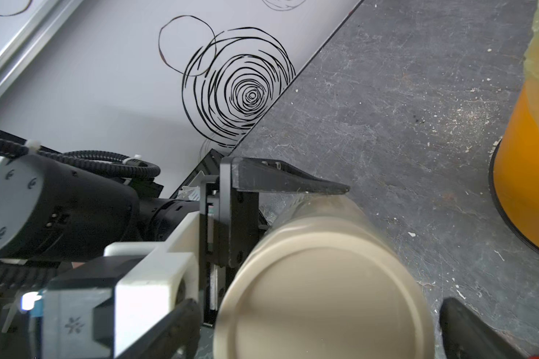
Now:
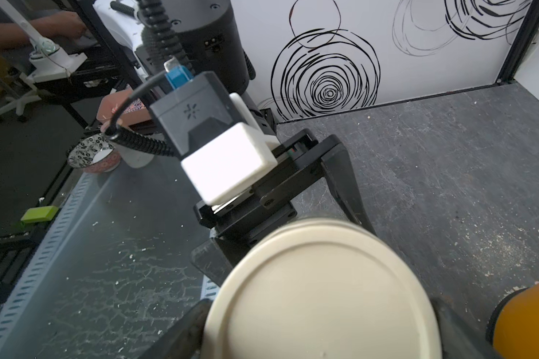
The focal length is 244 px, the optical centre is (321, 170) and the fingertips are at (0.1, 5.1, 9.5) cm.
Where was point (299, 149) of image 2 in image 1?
[214, 200]
